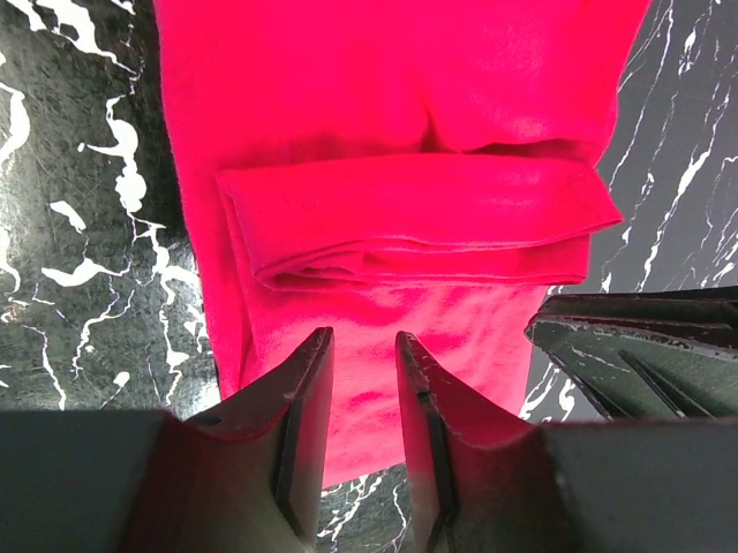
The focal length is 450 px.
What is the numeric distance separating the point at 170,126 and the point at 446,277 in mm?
105

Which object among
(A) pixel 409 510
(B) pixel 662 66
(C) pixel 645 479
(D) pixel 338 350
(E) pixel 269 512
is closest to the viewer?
(C) pixel 645 479

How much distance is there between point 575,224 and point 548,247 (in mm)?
13

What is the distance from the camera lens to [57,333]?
153mm

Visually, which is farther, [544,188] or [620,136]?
[620,136]

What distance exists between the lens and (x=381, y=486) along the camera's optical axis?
0.958 ft

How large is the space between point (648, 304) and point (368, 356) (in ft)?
0.370

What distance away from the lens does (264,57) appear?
0.125 metres

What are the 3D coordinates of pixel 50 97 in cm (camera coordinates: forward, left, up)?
(12.1, 8.7, 5.0)

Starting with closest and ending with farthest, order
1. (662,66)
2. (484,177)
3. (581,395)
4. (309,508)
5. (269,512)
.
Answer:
1. (269,512)
2. (309,508)
3. (484,177)
4. (662,66)
5. (581,395)

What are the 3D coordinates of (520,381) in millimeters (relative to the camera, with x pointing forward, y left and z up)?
(263, -88, -59)

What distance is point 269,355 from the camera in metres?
0.163

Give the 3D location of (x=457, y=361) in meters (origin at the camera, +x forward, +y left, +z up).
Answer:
(0.229, -0.044, -0.041)

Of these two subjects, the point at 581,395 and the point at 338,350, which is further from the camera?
the point at 581,395

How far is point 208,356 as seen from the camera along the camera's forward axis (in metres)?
0.184

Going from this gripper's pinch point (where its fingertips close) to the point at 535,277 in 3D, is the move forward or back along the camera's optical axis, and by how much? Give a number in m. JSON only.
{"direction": "forward", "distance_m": 0.030}

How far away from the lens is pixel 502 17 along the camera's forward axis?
6.01 inches

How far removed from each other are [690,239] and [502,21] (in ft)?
0.791

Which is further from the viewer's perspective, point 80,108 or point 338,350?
point 338,350

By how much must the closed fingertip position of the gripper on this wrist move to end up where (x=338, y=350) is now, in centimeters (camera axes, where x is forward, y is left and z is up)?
(3.7, 1.1, -1.0)

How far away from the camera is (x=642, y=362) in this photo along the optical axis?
6.15 inches

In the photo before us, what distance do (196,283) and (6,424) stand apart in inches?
5.46

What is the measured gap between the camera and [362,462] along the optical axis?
229 mm

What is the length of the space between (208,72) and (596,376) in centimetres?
16.7

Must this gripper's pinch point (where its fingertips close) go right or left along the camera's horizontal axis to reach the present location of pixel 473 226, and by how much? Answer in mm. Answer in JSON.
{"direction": "right", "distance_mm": 38}

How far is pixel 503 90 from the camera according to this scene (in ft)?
0.528

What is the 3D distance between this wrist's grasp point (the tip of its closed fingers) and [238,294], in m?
0.049
